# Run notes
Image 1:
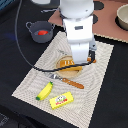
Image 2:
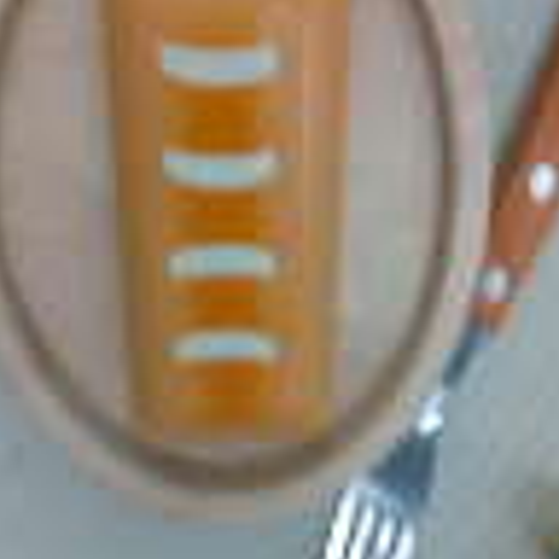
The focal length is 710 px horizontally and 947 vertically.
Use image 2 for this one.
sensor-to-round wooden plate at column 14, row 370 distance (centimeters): 17.6
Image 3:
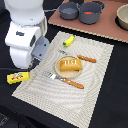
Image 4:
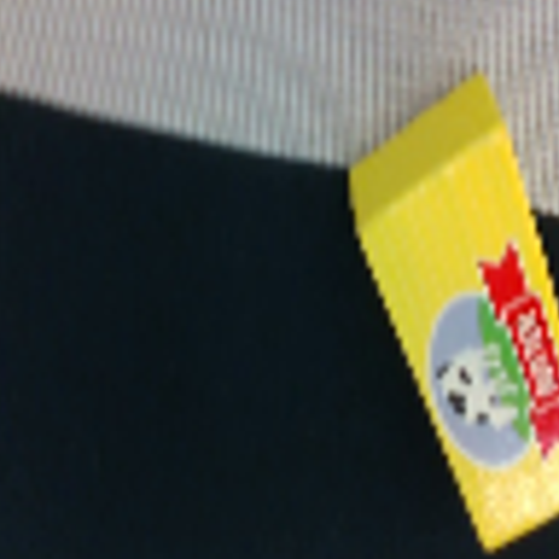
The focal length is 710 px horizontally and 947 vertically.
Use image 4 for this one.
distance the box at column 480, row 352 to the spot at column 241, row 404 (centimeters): 6.3
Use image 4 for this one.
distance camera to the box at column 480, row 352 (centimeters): 17.0
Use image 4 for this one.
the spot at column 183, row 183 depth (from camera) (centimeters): 16.6
